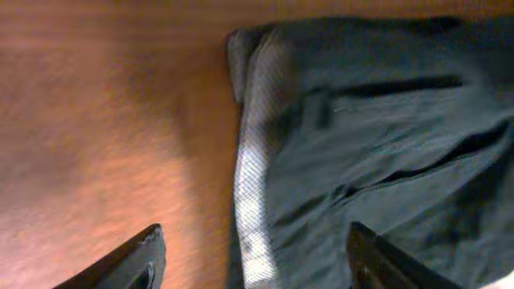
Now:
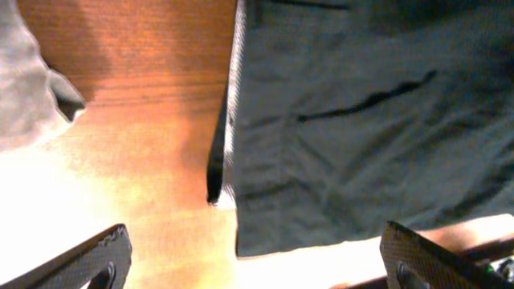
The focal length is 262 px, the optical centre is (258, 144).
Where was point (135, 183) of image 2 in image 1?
out of view
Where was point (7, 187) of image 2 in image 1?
out of view
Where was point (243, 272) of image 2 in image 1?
out of view
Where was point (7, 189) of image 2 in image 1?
out of view
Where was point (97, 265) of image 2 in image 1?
on the gripper
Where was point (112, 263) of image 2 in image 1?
on the gripper
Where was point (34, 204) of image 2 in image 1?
out of view
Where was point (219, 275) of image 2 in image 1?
out of view
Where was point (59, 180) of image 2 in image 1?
out of view
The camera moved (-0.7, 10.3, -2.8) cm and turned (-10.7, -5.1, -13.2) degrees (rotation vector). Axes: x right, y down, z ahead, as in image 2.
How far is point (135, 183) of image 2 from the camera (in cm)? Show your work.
Match in image 1: out of view, so can't triangulate
Depth by eye ≈ 21.2 cm
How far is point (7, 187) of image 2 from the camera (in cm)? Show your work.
Match in image 1: out of view, so can't triangulate
Depth by eye ≈ 18.3 cm
